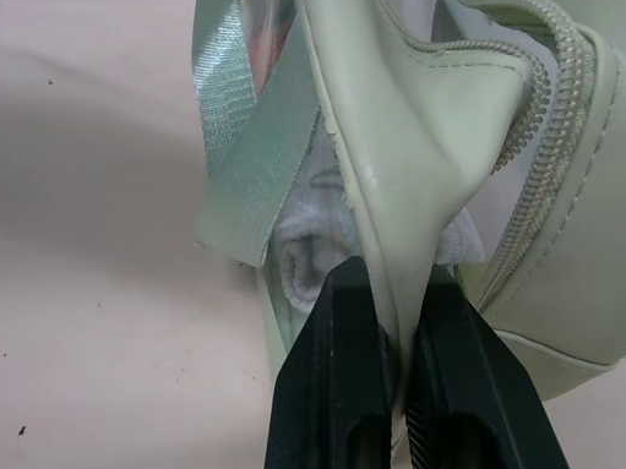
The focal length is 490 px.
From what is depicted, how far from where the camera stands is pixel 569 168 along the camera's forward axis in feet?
0.234

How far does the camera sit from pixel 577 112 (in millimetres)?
68

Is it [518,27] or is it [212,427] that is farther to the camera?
[212,427]

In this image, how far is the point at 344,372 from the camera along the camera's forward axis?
61 millimetres

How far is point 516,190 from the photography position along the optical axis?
77mm

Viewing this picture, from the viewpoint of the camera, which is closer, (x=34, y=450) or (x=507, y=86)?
(x=507, y=86)

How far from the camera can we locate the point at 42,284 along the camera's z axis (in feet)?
0.639

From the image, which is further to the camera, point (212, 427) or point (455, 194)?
point (212, 427)

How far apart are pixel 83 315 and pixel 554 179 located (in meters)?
0.177

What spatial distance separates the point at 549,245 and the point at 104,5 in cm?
31.0

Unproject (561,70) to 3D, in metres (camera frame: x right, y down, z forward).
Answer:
(0.036, -0.024, 0.067)

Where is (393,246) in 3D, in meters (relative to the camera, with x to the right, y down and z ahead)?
(0.011, 0.002, 0.067)

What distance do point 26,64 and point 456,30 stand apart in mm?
252

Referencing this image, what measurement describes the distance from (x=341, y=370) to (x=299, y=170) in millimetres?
78

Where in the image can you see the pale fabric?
(460, 239)

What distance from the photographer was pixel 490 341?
0.065 meters

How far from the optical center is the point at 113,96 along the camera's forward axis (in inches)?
10.11

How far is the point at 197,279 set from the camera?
206mm
